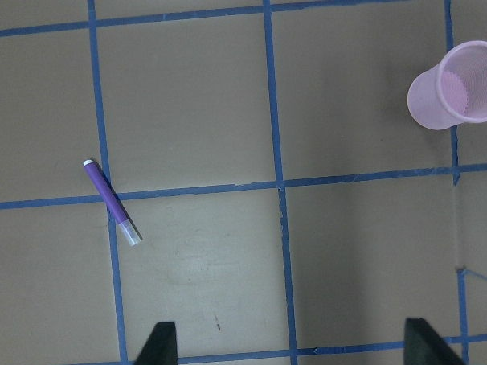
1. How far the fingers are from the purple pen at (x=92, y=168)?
Approx. 17.5in
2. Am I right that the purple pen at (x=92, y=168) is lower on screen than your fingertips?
No
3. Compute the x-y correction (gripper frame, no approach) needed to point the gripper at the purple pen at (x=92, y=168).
9.8in to the left / 2.1in up
